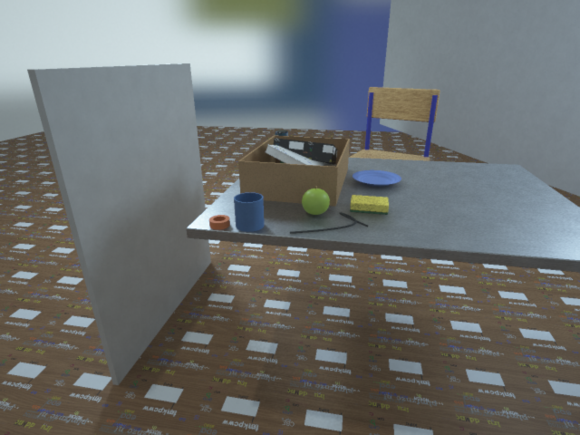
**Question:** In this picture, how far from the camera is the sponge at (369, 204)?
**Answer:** It's roughly 40.4 inches from the lens.

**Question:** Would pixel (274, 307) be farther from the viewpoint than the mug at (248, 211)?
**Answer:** Yes

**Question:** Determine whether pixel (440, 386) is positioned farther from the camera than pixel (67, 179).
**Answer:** Yes

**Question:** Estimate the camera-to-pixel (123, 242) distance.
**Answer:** Its depth is about 48.0 inches.

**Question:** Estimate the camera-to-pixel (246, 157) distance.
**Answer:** Looks like 45.6 inches.

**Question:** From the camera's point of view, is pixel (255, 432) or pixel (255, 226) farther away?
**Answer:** Pixel (255, 432) is further away.

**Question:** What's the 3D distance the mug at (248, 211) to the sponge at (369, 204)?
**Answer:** I get 13.6 inches.

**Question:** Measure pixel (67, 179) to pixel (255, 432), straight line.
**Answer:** Straight line: 35.2 inches.

